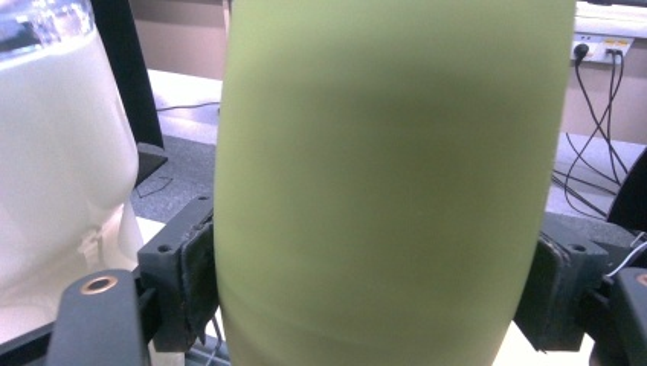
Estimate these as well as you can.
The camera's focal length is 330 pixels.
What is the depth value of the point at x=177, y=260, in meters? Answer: 0.069 m.
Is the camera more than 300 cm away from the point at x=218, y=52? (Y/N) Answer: N.
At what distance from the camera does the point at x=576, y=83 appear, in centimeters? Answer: 113.7 cm.
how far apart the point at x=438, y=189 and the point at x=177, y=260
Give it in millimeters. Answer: 53 mm.
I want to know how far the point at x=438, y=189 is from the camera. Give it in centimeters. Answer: 5.2 cm.
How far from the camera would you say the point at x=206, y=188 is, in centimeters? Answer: 143.9 cm.
